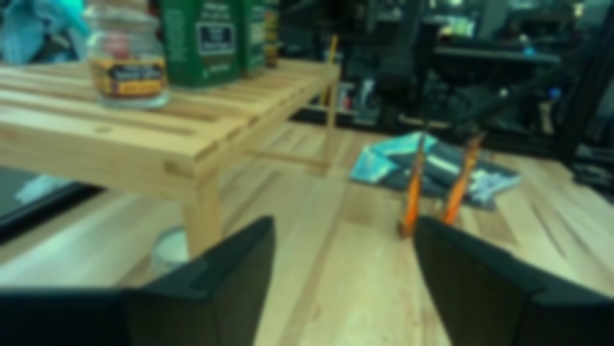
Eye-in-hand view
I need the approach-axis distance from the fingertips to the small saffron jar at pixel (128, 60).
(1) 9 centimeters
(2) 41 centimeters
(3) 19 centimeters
1
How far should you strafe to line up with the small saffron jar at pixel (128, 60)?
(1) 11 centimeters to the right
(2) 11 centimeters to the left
2
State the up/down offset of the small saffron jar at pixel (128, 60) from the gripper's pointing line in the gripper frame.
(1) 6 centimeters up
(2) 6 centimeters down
1
